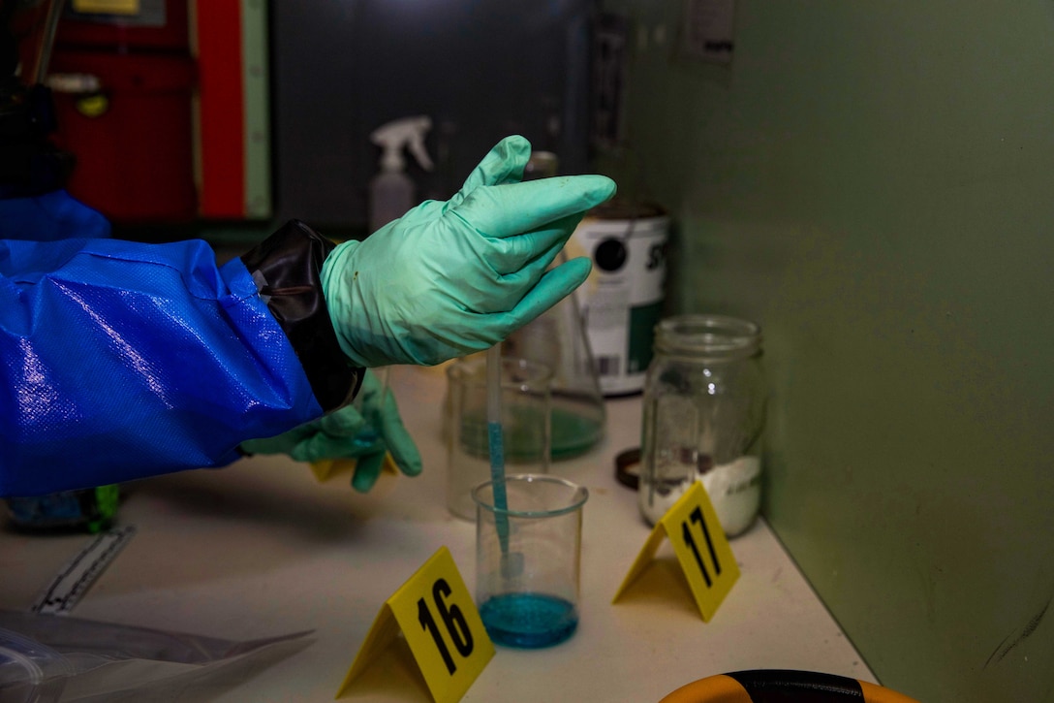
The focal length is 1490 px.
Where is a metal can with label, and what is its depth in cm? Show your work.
Location: (622, 290)
Edges: (620, 394), (624, 204)
Span in the image = √((624 - 620)² + (394 - 204)²) = 190 px
Real span ≈ 18.3 cm
Depth = focal length × real span / span in the image = 1490 × 18.3 / 190 = 143.5 cm
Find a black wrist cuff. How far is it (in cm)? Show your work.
Location: (304, 308)
Edges: (275, 233), (338, 405)
Span in the image = √((338 - 275)² + (405 - 233)²) = 183 px
Real span ≈ 11.5 cm
Depth = focal length × real span / span in the image = 1490 × 11.5 / 183 = 93.6 cm
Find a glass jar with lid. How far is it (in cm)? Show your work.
Location: (705, 418)
Edges: (707, 314), (727, 534)
Span in the image = √((727 - 707)² + (534 - 314)²) = 221 px
Real span ≈ 17.3 cm
Depth = focal length × real span / span in the image = 1490 × 17.3 / 221 = 116.6 cm
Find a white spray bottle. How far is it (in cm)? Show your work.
Location: (394, 167)
Edges: (376, 230), (410, 117)
Span in the image = √((410 - 376)² + (230 - 117)²) = 118 px
Real span ≈ 14.3 cm
Depth = focal length × real span / span in the image = 1490 × 14.3 / 118 = 180.6 cm
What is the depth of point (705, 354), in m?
1.16
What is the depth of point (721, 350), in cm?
115.8
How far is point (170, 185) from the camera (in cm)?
176.9
